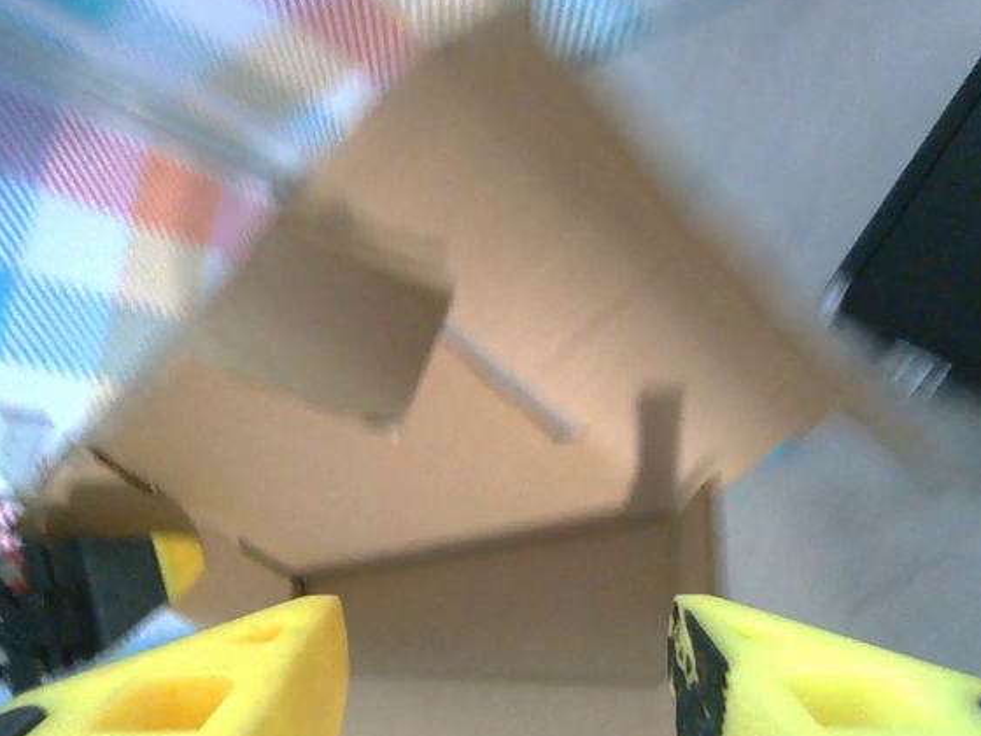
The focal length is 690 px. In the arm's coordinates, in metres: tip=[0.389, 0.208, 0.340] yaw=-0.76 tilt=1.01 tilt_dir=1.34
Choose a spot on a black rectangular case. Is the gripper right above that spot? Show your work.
Black rectangular case: pixel (976, 247)
Going straight down, the gripper lands at: (930, 623)
Gap right in the picture ~ 0.059 m
Gap up in the picture ~ 0.151 m
Picture right, in the arm's axes = (cos(yaw), sin(yaw)) = (cos(-0.76), sin(-0.76)) = (0.725, -0.689)
Picture up, in the arm's axes = (-sin(yaw), cos(yaw)) = (0.689, 0.725)
Move = gap right * picture right + gap up * picture up = 0.059 * (0.725, -0.689) + 0.151 * (0.689, 0.725) = (0.147, 0.069) m
Goal = tip + move = (0.389, 0.208) + (0.147, 0.069) = (0.536, 0.277) m
Length of the move = sqrt(0.147**2 + 0.069**2) = 0.162 m
Lined up (within 0.02 m)? 0.162 >= 0.02, so no
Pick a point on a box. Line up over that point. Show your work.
Box: pixel (521, 405)
Going straight down, the gripper lands at: (930, 623)
Gap right in the picture ~ -0.057 m
Gap up in the picture ~ 0.063 m
Picture right, in the arm's axes = (cos(yaw), sin(yaw)) = (cos(-0.76), sin(-0.76)) = (0.725, -0.689)
Picture up, in the arm's axes = (-sin(yaw), cos(yaw)) = (0.689, 0.725)
Move = gap right * picture right + gap up * picture up = -0.057 * (0.725, -0.689) + 0.063 * (0.689, 0.725) = (0.002, 0.085) m
Goal = tip + move = (0.389, 0.208) + (0.002, 0.085) = (0.391, 0.293) m
Length of the move = sqrt(0.002**2 + 0.085**2) = 0.085 m
Lined up already (within 0.02 m)? 0.085 >= 0.02, so no
